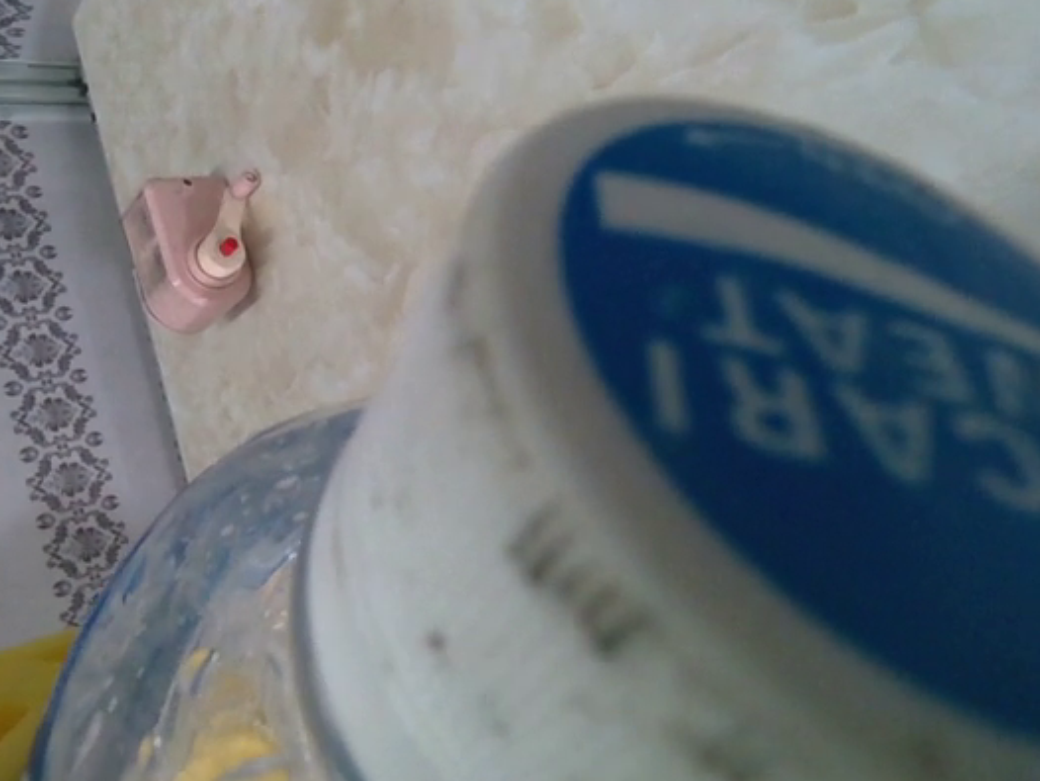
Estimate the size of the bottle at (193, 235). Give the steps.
Actual size ≈ 9.4 cm
Edge pixels: (189, 178), (202, 329)
Size in the image = sqrt((202 - 189)^2 + (329 - 178)^2) = 152 px
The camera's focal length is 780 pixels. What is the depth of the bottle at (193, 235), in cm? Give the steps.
Depth = focal length * actual size / size in the image = 780 * 9.4 / 152 = 48.2 cm
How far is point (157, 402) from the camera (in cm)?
74.8
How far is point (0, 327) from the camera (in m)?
0.683
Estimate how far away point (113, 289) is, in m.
0.747
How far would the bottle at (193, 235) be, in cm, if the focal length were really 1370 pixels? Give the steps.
Depth = focal length * actual size / size in the image = 1370 * 9.4 / 152 = 84.7 cm
